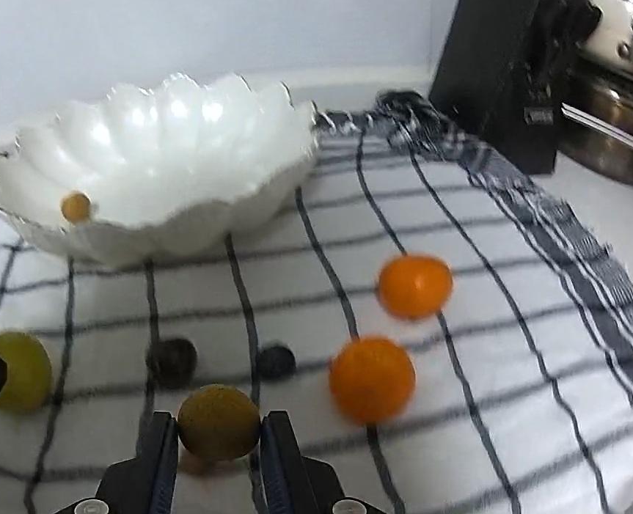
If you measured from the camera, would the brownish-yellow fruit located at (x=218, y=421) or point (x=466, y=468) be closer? The brownish-yellow fruit located at (x=218, y=421).
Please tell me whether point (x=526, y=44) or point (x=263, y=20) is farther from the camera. Point (x=263, y=20).
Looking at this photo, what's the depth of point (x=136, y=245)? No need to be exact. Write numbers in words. Two hundred sixty-five millimetres.
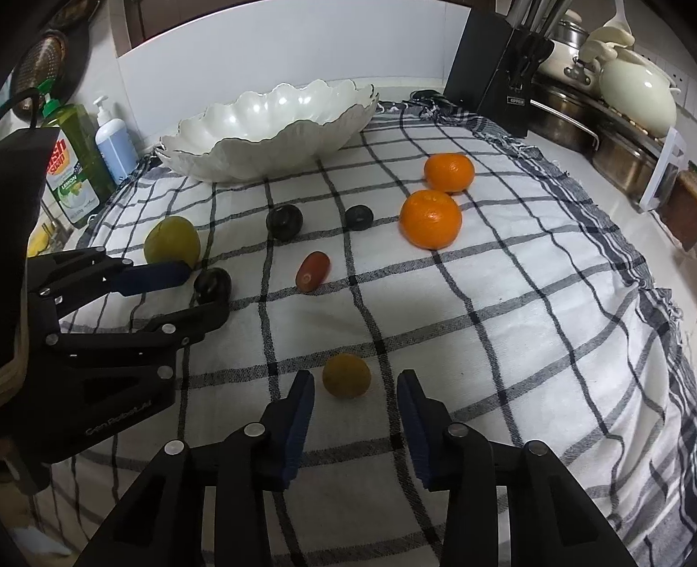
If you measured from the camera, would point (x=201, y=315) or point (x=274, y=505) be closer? Point (x=274, y=505).
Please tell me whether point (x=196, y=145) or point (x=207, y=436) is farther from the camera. Point (x=196, y=145).
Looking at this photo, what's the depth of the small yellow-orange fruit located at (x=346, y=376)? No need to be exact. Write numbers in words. One hundred twenty-three millimetres.
